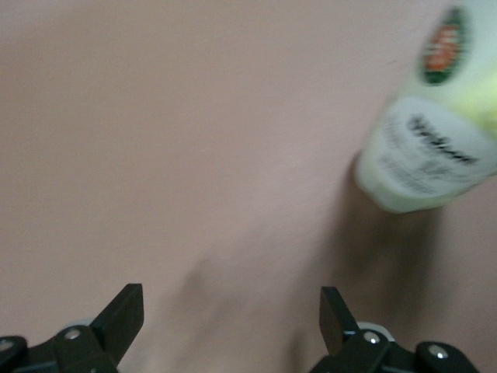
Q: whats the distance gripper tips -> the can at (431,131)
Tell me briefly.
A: Straight-line range from the fingertips to the can at (431,131): 13.5cm.
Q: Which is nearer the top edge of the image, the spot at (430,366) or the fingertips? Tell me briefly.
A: The fingertips are closer to the top edge than the spot at (430,366).
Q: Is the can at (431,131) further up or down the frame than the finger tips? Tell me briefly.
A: In the frame, the can at (431,131) appears further up.
